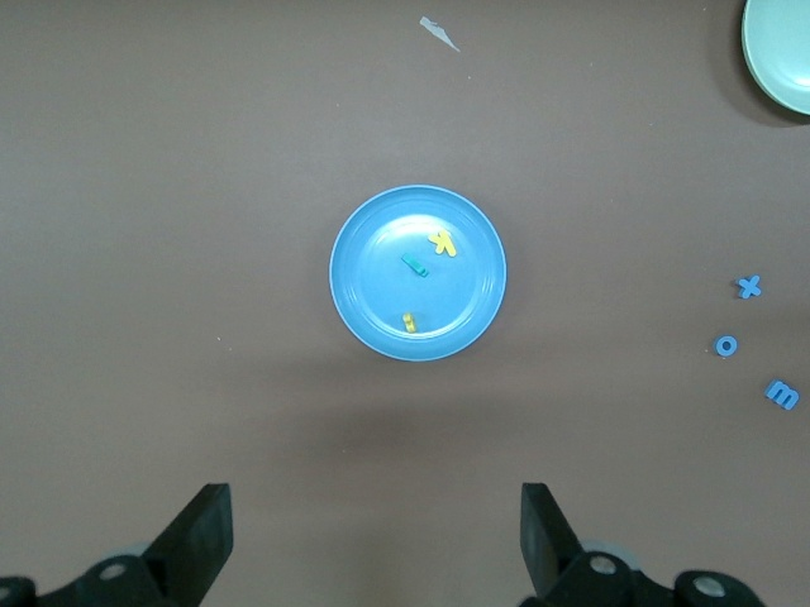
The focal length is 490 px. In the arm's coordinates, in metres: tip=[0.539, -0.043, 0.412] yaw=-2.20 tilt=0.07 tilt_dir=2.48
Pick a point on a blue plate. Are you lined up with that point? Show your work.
Blue plate: pixel (414, 302)
Spot straight below the gripper: (400, 305)
Offset right in the picture ≈ 0.016 m
Offset up in the picture ≈ 0.003 m
Picture right, in the arm's axes = (cos(yaw), sin(yaw)) = (cos(-2.20), sin(-2.20)) = (-0.589, -0.808)
Picture up, in the arm's axes = (-sin(yaw), cos(yaw)) = (0.808, -0.589)
Move = offset right * picture right + offset up * picture up = 0.016 * (-0.589, -0.808) + 0.003 * (0.808, -0.589) = (-0.007, -0.015) m
New position = tip + move = (0.539, -0.043) + (-0.007, -0.015) = (0.532, -0.058) m
Distance to move = sqrt((-0.007)^2 + (-0.015)^2) = 0.017 m
Lined up (within 0.02 m)? 0.017 < 0.02, so yes
